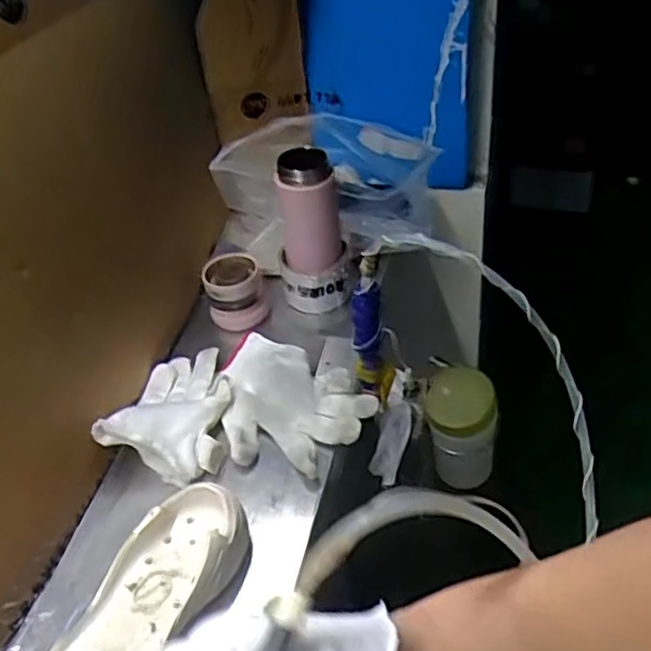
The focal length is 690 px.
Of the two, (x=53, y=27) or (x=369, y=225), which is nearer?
(x=53, y=27)

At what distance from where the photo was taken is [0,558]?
21.02 inches

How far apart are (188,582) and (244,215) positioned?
1.696ft

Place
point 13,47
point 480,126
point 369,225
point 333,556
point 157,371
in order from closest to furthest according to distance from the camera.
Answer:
point 333,556, point 13,47, point 157,371, point 369,225, point 480,126

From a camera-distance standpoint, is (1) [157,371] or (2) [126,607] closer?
(2) [126,607]

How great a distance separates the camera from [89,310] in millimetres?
630

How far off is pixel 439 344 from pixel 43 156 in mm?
914

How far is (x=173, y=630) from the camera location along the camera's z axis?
20.33 inches

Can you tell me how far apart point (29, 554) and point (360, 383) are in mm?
333

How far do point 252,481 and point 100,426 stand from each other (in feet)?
0.48

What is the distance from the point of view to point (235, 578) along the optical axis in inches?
22.00

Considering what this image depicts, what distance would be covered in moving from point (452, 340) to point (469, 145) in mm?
459

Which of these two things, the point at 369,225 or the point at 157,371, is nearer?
the point at 157,371

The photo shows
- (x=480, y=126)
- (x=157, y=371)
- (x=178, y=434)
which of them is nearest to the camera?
(x=178, y=434)

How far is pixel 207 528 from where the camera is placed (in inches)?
22.60

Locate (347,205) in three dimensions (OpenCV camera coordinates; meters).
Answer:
(0.026, -0.139, 0.801)

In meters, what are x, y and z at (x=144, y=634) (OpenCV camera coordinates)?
(-0.137, 0.234, 0.521)

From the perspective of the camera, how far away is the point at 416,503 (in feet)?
0.85

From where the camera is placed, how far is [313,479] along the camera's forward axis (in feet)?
2.05

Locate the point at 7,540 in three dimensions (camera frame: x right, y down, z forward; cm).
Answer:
(-25.1, 17.0, 54.3)

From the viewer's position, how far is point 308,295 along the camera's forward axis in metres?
0.80

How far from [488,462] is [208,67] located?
56.1 centimetres

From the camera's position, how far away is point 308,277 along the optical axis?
2.566 feet
